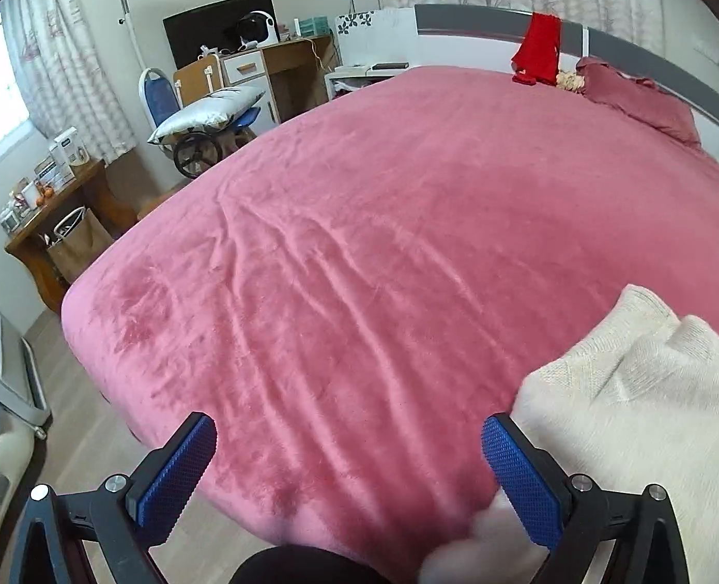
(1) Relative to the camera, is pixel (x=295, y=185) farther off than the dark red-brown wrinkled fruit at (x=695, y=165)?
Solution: There isn't a dark red-brown wrinkled fruit in this view.
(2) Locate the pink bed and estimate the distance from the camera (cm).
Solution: (x=401, y=205), 37.2 cm
